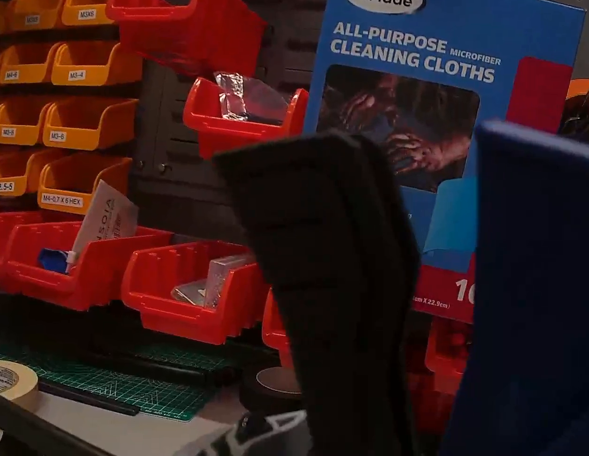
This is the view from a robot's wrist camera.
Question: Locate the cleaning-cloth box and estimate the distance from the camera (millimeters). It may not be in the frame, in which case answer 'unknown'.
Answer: <449, 42>, 308 millimetres

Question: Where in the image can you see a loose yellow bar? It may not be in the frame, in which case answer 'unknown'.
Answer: unknown

